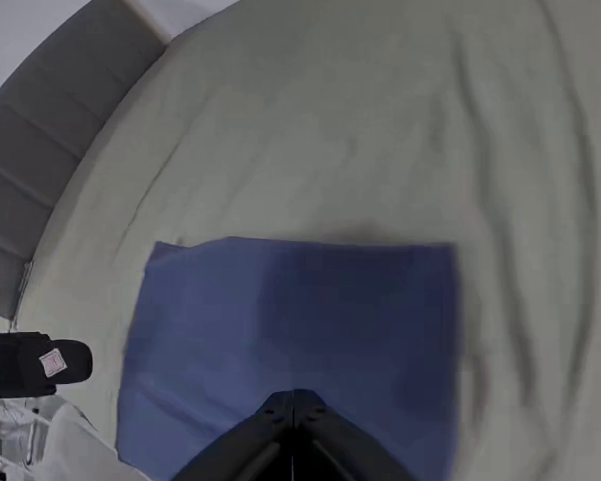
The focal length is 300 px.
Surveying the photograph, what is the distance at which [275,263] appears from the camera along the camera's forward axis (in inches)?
8.67

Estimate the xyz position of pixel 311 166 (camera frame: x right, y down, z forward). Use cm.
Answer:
(1.0, -6.4, 25.7)

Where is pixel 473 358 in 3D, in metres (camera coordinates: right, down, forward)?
(0.096, 0.062, 0.138)

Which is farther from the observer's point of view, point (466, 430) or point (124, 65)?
point (124, 65)

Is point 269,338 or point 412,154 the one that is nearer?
point 269,338

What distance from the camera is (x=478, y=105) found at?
0.21 metres

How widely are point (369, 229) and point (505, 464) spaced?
170 mm

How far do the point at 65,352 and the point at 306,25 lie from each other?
55.3cm

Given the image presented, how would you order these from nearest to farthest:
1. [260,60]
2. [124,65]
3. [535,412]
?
[535,412]
[260,60]
[124,65]

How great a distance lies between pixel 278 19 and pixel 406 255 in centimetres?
57.2

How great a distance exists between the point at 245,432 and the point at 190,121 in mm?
444

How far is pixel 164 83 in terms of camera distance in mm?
608

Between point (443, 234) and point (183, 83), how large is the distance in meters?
0.57

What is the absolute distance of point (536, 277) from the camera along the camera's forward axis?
0.464ft

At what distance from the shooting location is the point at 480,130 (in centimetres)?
20.2

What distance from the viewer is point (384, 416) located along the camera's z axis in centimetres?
14.2

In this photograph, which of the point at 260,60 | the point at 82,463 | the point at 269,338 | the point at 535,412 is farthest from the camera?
the point at 260,60

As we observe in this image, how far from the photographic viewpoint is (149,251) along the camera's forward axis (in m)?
0.31

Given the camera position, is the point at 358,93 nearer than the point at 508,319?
No

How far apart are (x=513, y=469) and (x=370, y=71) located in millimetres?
359

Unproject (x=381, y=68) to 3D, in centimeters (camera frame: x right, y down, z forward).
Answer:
(8.7, -18.6, 28.6)

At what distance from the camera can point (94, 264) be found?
1.194ft

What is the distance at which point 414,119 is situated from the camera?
23.4 centimetres
